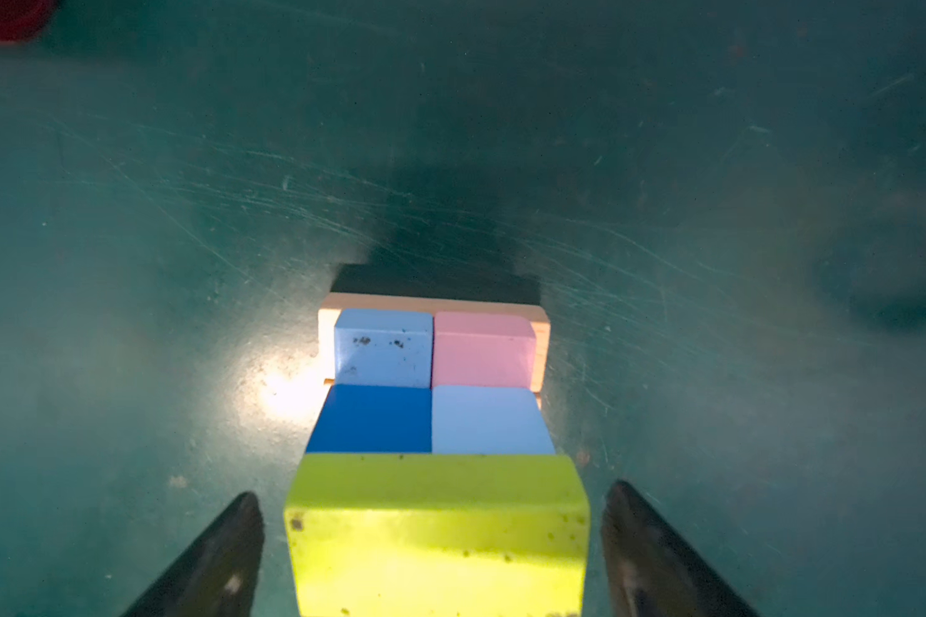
Question: The pink block near (481, 344) left of the jaws?
A) No
B) Yes
Answer: A)

Question: Considering only the image's vertical axis, to reach the pink block near (481, 344), which way does the yellow-green block near (419, 537) need to move?
A) up
B) down
Answer: A)

Question: Would a 0.06 metres forward shift leave the gripper's fingertips beyond the pink block near (481, 344)?
A) Yes
B) No
Answer: A)

Question: Using the yellow-green block near (419, 537) as the baseline, is the pale blue cube near (381, 339) closer to the camera or farther from it?
A) farther
B) closer
Answer: A)

Question: If the robot picked up the pale blue cube near (381, 339) and carried it over to the yellow-green block near (419, 537), would it move up or down in the image?
A) down
B) up
Answer: A)

